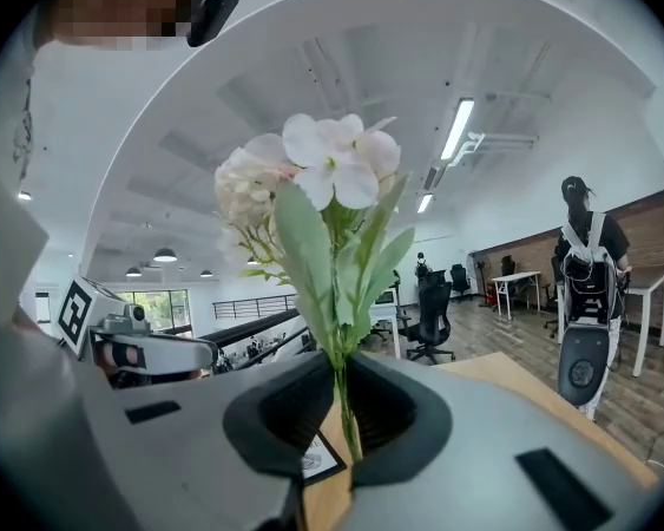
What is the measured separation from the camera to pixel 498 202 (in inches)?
108.93

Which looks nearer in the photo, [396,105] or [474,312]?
[396,105]

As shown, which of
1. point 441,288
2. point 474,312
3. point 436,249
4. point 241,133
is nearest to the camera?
point 441,288

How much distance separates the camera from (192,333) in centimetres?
640.0

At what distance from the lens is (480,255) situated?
399.9cm

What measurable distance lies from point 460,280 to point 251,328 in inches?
230.55

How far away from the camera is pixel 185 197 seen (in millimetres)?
3436

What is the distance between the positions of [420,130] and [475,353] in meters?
3.418

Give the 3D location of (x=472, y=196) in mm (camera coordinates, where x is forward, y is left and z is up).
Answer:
(3707, -3681, 1831)

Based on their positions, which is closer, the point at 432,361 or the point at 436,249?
the point at 432,361

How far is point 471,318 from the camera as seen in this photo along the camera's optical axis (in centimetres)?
296.6

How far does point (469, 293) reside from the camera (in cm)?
468.3

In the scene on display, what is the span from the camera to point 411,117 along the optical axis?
2.036m

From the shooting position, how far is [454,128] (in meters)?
1.585

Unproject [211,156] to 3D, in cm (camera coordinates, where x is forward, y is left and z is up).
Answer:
(248.1, 211.6, 188.4)

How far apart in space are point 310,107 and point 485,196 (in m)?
4.117

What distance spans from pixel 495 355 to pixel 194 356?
1.009 m

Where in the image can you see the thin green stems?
(344, 413)

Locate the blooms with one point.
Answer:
(320, 172)
